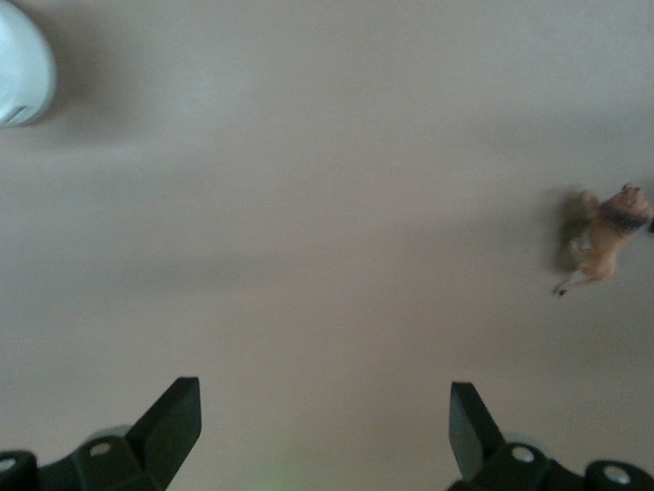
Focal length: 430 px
Q: From the fingertips, how would one move along the gripper's axes to arrive at the tiny brown lion statue? I need it in m.
A: right 0.248 m; up 0.070 m; forward 0.217 m
